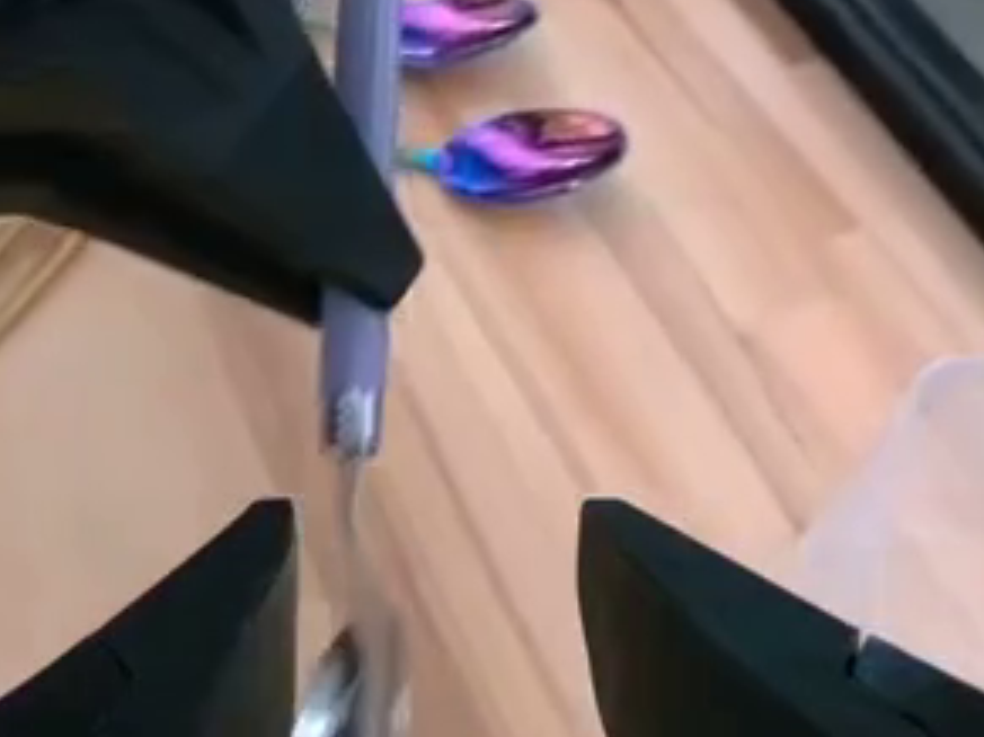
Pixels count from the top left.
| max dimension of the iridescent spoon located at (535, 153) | 7.5 cm |
